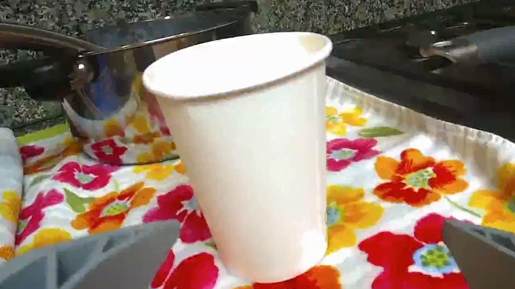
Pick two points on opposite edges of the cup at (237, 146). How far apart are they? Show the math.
Physical size ≈ 12.4 cm
Endpoints: (237, 37), (237, 275)
Apparent size = 275 − 37 = 238 px
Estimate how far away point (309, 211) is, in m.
0.186
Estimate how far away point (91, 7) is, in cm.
51.4
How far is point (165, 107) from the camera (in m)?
0.156
